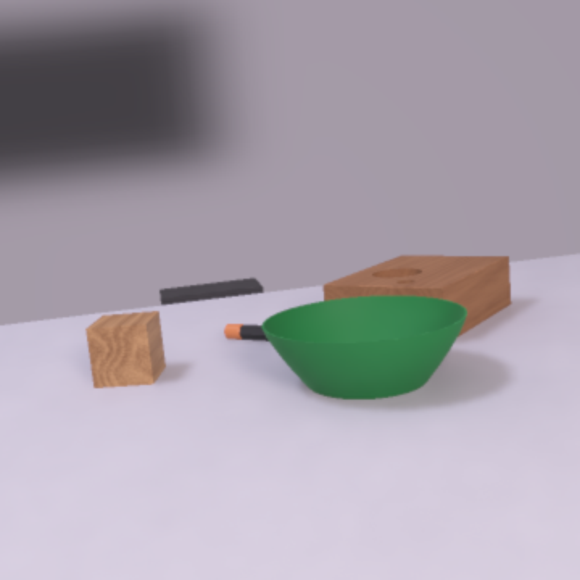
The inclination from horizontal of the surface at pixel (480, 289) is 90 deg.
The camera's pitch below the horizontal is 11 deg.
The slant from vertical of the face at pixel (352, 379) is 34 deg.
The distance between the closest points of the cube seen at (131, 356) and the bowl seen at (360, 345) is 7 cm.
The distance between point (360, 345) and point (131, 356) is 15 cm.
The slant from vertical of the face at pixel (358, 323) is 31 deg.
